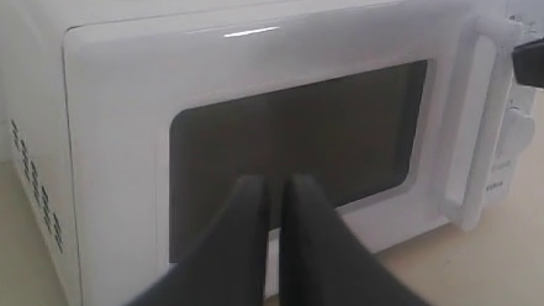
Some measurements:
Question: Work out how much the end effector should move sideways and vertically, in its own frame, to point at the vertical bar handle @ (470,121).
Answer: Right by 15.5 cm, then down by 14.0 cm

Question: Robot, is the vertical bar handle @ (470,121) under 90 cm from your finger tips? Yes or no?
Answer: Yes

